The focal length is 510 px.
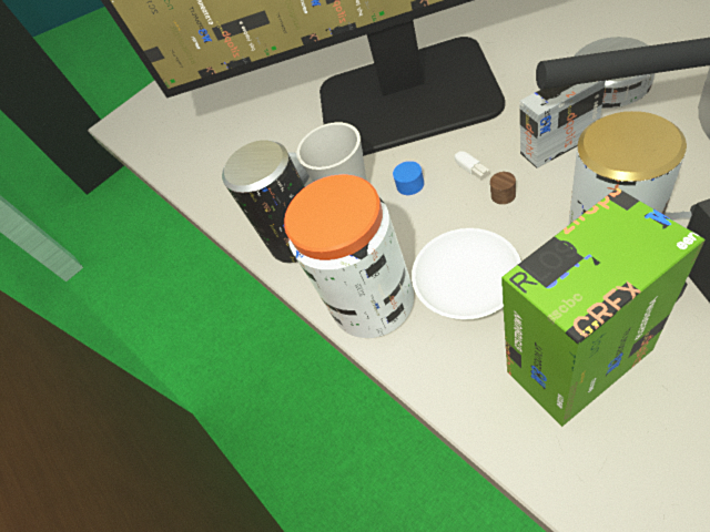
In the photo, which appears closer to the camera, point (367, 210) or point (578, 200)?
point (367, 210)

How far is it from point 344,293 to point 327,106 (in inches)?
14.03

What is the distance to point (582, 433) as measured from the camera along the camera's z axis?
1.255ft

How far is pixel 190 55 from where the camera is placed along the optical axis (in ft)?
1.888

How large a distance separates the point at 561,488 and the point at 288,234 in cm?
27.0

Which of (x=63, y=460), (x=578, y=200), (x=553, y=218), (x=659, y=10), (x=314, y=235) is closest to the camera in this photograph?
(x=314, y=235)

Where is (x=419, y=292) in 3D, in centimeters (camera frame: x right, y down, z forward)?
(5.9, 2.4, 46.4)

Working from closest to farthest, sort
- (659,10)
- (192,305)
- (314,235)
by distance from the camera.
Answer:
(314,235) < (659,10) < (192,305)

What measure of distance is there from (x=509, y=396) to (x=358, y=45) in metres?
0.563

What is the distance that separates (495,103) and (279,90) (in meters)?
0.320

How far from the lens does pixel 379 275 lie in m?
0.401

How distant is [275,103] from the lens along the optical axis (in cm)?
72.8

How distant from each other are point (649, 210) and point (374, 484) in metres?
0.997

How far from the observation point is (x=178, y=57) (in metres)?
0.575

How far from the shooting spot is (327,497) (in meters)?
1.156

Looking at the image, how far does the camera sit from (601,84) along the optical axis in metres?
0.487

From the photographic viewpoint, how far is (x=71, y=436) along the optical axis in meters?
0.626

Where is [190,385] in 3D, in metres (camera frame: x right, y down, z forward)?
(-0.458, 0.332, 1.421)

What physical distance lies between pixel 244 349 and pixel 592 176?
3.936 ft

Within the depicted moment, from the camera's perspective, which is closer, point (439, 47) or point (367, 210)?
point (367, 210)

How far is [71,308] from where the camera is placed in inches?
67.58

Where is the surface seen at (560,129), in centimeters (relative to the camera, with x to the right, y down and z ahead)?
(20.4, -13.6, 50.8)

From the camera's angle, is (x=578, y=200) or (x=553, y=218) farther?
(x=553, y=218)
